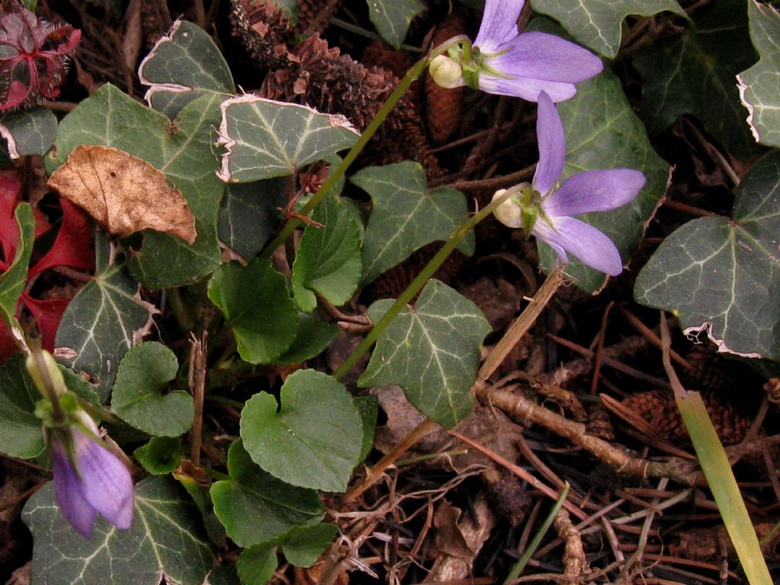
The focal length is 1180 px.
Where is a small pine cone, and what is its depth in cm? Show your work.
Pixel: (674, 423)
Endpoints: (621, 402), (749, 426)
Span in pixels = √((749 − 621)² + (426 − 402)²) = 130 px
True span ≈ 2.0 cm
Depth = focal length × true span / span in pixels = 1180 × 2.0 / 130 = 18.2 cm
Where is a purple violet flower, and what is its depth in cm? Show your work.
Pixel: (569, 199)
Endpoints: (539, 94), (608, 273)
Span in pixels = √((608 − 539)² + (273 − 94)²) = 192 px
True span ≈ 2.2 cm
Depth = focal length × true span / span in pixels = 1180 × 2.2 / 192 = 13.5 cm
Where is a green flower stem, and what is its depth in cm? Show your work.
Pixel: (362, 141)
Endpoints: (265, 257), (460, 35)
Span in pixels = √((460 − 265)² + (257 − 35)²) = 295 px
True span ≈ 3.6 cm
Depth = focal length × true span / span in pixels = 1180 × 3.6 / 295 = 14.4 cm
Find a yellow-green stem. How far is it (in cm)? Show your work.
Pixel: (417, 285)
Endpoints: (334, 377), (506, 193)
Span in pixels = √((506 − 334)² + (377 − 193)²) = 252 px
True span ≈ 3.1 cm
Depth = focal length × true span / span in pixels = 1180 × 3.1 / 252 = 14.5 cm
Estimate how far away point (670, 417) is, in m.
0.18
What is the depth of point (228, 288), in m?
0.16
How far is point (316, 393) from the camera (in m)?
0.15
